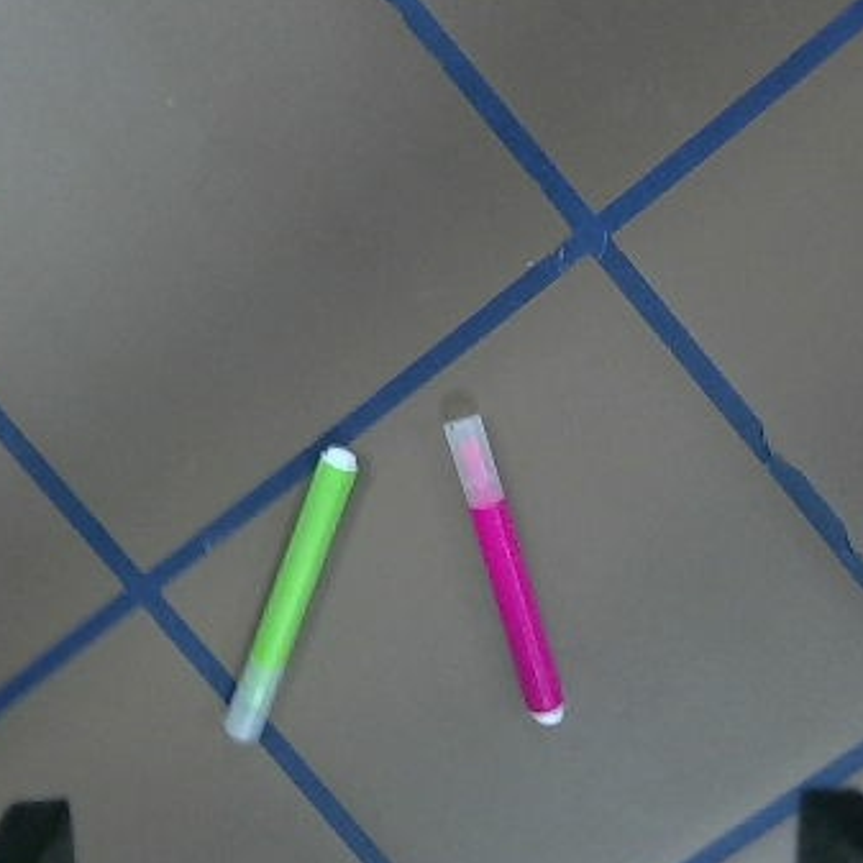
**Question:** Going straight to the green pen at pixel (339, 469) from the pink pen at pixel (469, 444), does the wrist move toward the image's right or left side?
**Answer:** left

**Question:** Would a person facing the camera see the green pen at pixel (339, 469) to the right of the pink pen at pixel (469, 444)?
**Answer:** yes

